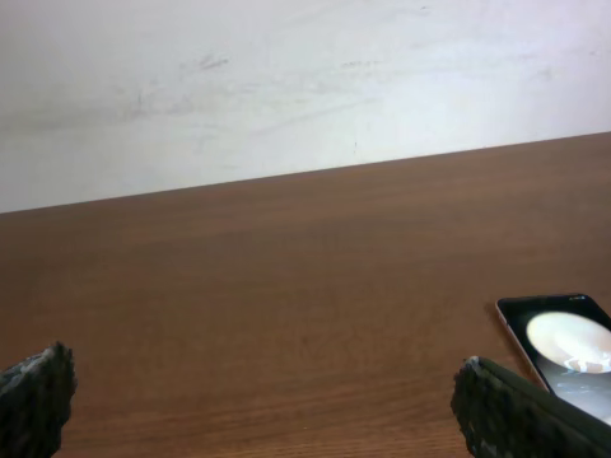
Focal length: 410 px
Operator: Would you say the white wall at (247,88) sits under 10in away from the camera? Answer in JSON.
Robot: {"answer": false}
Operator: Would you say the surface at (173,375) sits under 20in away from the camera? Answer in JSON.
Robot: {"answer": true}
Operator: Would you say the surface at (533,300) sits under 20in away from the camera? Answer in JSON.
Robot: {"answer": true}
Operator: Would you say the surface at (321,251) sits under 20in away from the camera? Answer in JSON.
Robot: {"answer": true}
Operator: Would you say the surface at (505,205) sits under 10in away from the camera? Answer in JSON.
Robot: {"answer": false}
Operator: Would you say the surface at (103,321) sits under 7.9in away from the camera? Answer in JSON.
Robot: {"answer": false}
